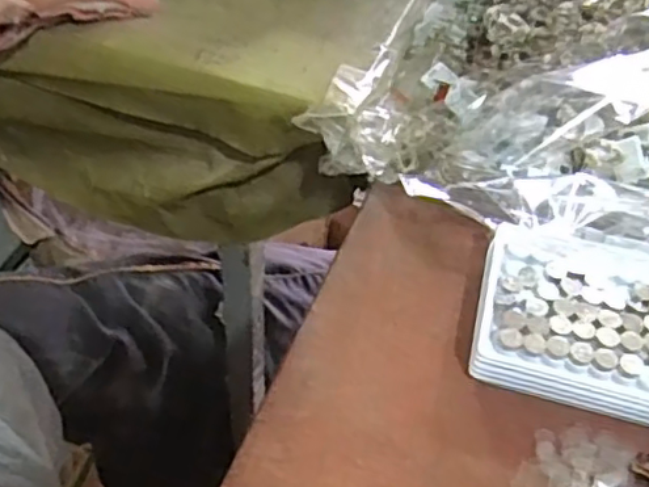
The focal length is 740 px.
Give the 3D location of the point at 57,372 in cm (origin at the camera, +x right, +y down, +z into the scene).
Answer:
(-28.2, 13.5, 77.4)

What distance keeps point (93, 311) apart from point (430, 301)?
0.503 meters

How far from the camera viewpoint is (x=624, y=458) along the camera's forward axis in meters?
0.359

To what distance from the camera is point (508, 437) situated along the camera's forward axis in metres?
0.362

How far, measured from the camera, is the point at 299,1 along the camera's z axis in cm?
55.7

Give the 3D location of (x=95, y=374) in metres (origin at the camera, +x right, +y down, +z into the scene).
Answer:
(-0.249, 0.142, 0.797)

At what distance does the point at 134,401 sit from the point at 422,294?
50.0 cm

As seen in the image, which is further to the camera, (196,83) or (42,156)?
(42,156)

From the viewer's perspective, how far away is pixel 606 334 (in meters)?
0.373

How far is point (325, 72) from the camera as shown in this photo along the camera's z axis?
1.630 ft

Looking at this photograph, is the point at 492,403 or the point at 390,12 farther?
the point at 390,12

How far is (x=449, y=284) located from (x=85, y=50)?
0.295 meters

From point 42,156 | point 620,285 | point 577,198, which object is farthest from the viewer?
point 42,156

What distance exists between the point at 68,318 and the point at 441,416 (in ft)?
1.763

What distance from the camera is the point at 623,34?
0.521 m

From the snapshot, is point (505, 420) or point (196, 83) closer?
point (505, 420)

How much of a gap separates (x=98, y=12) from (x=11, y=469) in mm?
301

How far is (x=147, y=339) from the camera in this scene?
82.9 centimetres

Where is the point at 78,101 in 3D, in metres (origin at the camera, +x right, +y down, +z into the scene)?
(-0.182, -0.104, 0.542)

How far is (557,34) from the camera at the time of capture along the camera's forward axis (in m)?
0.520

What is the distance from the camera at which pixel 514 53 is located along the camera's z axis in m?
0.525

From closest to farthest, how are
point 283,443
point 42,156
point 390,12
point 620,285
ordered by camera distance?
point 283,443
point 620,285
point 390,12
point 42,156

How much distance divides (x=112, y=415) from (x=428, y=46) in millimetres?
515
